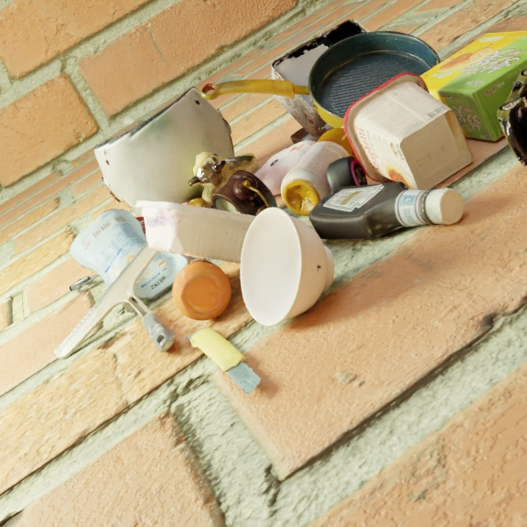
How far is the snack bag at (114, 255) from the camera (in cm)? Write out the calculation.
Opposite edges: (88, 224), (169, 290)
Actual size ≈ 14.6 cm
Size in the image = √((169 - 88)² + (290 - 224)²) = 104 px
Focal length ≈ 840 px
Distance from the camera = focal length · actual size / size in the image = 840 · 14.6 / 104 = 117.9 cm
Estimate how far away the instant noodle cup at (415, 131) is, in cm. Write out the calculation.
Opposite edges: (376, 89), (436, 186)
Actual size ≈ 13.6 cm
Size in the image = √((436 - 376)² + (186 - 89)²) = 114 px
Distance from the camera = focal length · actual size / size in the image = 840 · 13.6 / 114 = 100.2 cm
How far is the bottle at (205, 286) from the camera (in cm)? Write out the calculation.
Opposite edges: (201, 260), (201, 320)
Actual size ≈ 7.2 cm
Size in the image = 320 - 260 = 60 px
Distance from the camera = focal length · actual size / size in the image = 840 · 7.2 / 60 = 100.8 cm
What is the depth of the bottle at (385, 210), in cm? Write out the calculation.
Opposite edges: (310, 220), (462, 198)
Actual size ≈ 16.8 cm
Size in the image = √((462 - 310)² + (220 - 198)²) = 154 px
Distance from the camera = focal length · actual size / size in the image = 840 · 16.8 / 154 = 91.6 cm
